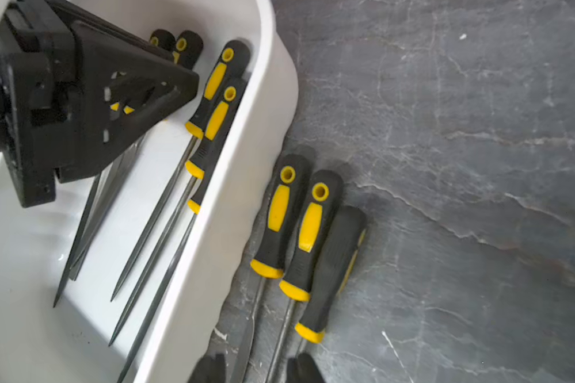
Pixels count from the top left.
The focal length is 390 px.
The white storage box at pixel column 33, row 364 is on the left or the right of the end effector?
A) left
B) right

A

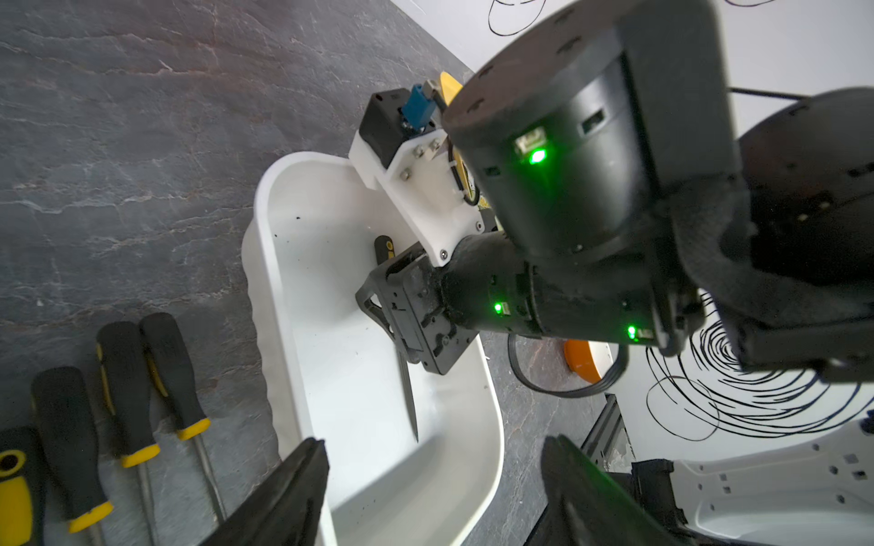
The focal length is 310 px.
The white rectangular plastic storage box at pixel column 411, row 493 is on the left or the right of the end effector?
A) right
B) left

B

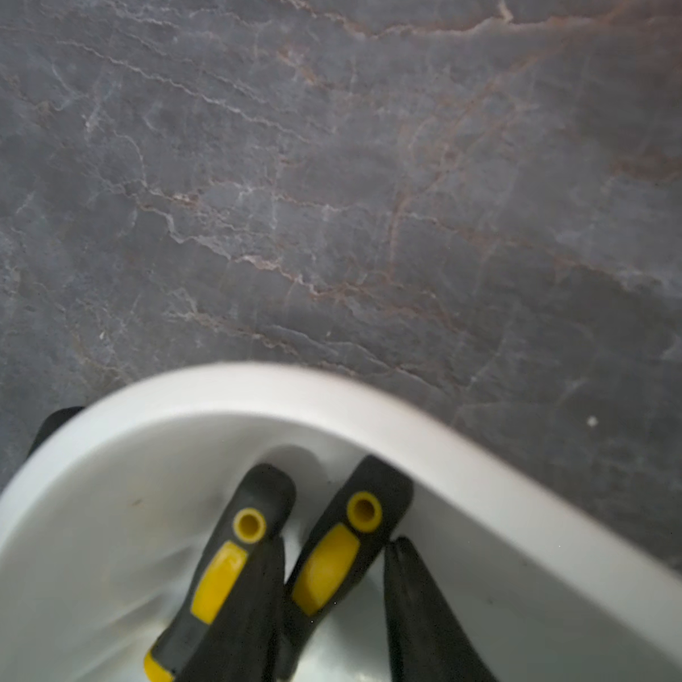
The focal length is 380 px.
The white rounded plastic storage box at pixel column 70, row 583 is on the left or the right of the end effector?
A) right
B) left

B

